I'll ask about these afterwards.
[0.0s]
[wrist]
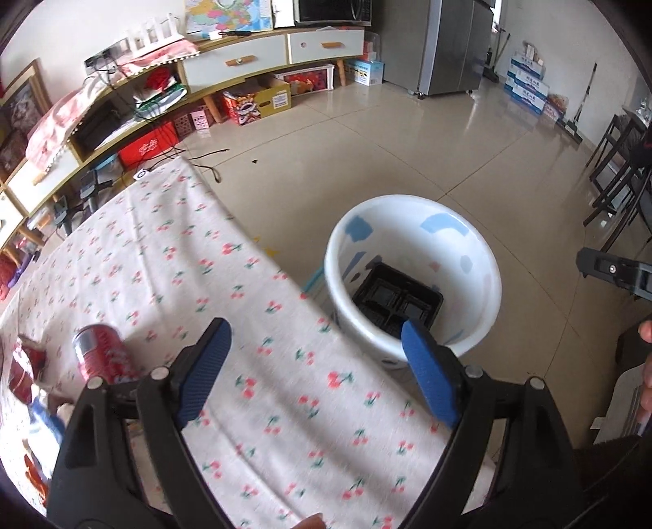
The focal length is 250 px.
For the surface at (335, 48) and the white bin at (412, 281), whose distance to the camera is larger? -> The surface at (335, 48)
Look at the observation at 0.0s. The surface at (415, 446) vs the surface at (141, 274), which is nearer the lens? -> The surface at (415, 446)
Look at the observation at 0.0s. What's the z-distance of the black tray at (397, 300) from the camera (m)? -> 0.350 m
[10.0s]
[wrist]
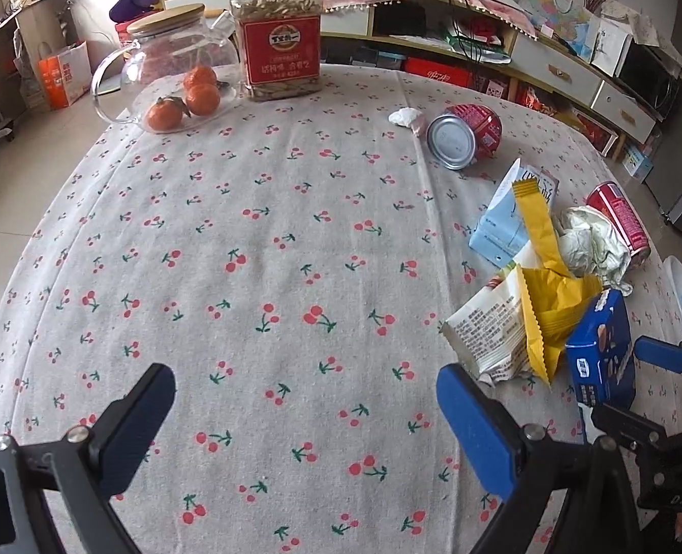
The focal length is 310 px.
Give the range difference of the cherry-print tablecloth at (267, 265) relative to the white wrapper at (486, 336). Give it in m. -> 0.027 m
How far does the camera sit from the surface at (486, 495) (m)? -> 0.127 m
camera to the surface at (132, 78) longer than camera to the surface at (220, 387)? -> Yes
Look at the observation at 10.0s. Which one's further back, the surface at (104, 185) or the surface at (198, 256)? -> The surface at (104, 185)
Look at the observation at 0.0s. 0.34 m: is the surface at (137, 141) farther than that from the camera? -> Yes
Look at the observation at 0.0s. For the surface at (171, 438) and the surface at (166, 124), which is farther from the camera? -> The surface at (166, 124)
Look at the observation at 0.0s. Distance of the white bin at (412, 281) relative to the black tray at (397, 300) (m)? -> 0.035 m
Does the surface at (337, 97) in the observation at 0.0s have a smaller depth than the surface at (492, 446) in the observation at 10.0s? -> No
